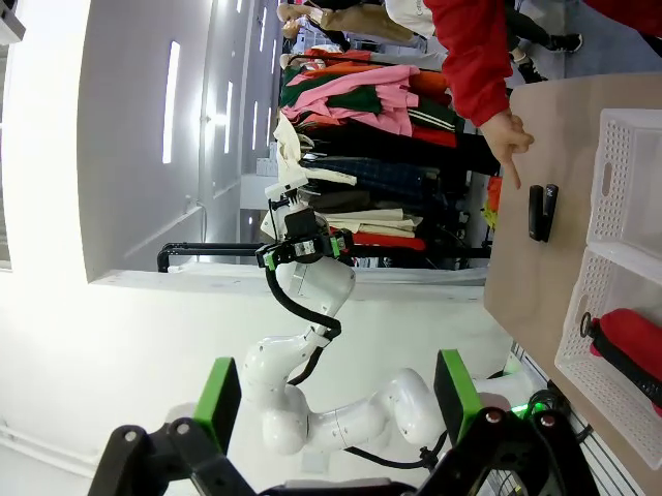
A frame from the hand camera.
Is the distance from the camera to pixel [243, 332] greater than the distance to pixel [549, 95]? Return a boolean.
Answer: true
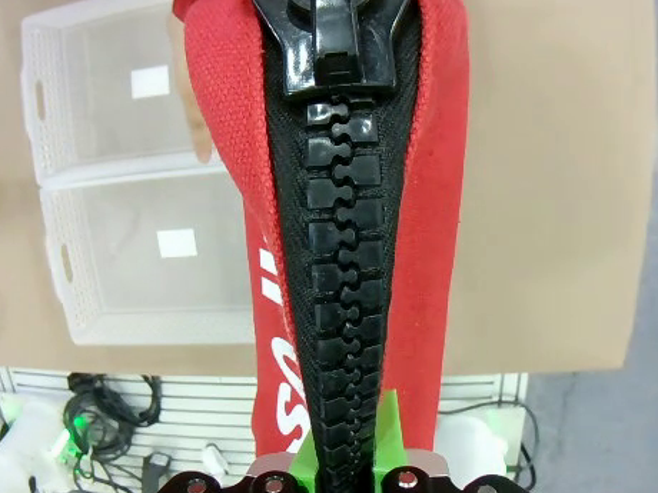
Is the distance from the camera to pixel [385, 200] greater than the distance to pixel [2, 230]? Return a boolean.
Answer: false
